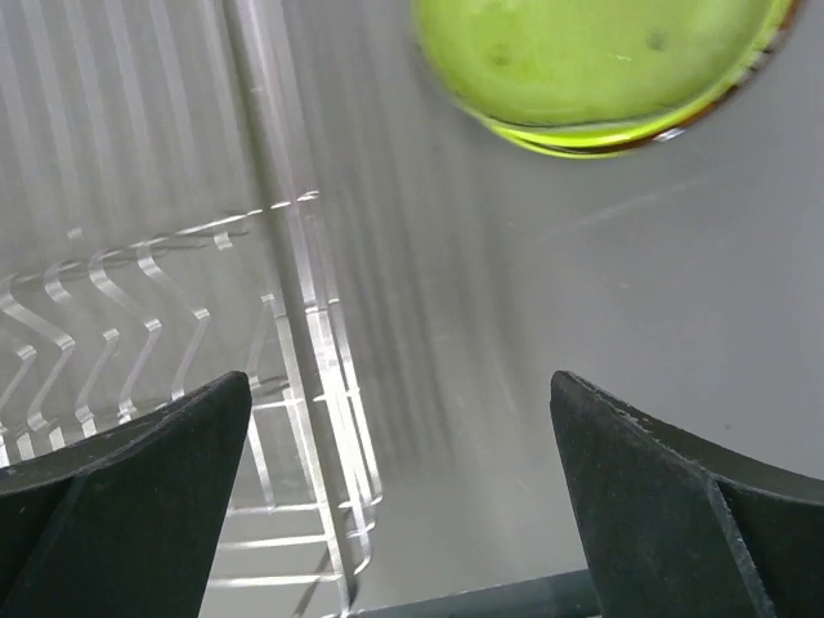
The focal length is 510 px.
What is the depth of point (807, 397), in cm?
24.2
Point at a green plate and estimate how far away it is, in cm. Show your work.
Position in the image: (599, 65)
Endpoints: (440, 79), (743, 79)
Size in pixels = 743 - 440 = 303 px
Physical size ≈ 12.3 cm
Depth = focal length × physical size / size in pixels = 510 × 12.3 / 303 = 20.7 cm
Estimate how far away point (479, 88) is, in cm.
22.5
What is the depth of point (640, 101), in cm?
21.2
